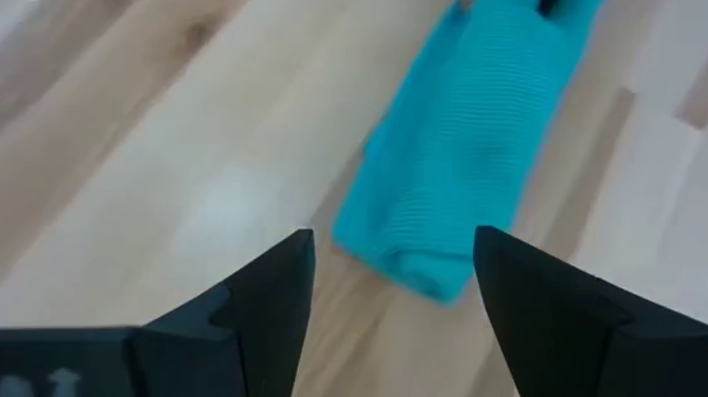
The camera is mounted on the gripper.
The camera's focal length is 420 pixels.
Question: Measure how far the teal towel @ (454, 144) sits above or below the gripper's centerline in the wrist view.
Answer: 0.9 cm up

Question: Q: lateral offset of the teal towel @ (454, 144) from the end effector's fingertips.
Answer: 3.1 cm to the right

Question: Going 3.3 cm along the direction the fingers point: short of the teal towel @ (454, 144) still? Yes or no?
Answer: yes

